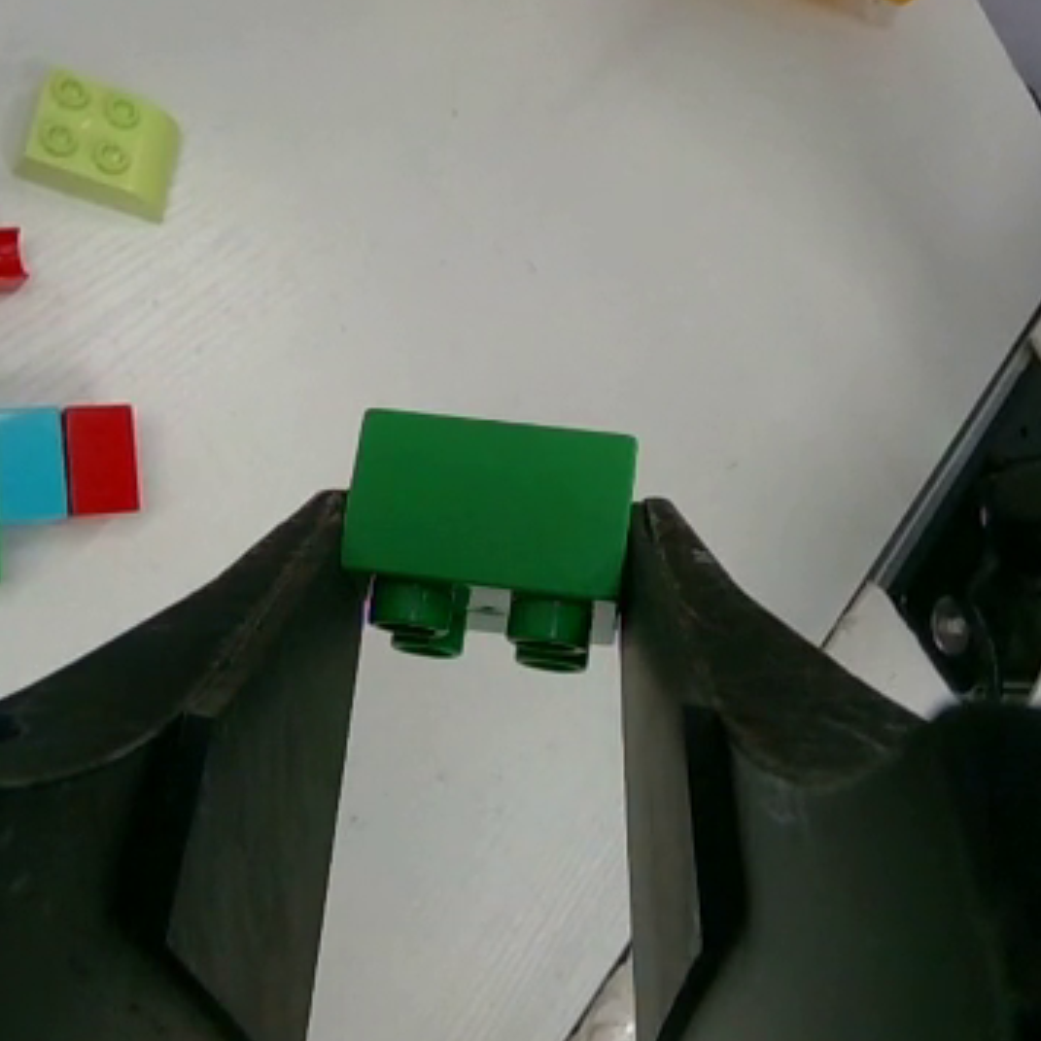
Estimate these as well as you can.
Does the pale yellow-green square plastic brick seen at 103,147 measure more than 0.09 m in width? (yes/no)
No.
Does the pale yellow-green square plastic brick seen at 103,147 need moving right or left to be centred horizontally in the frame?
Right.
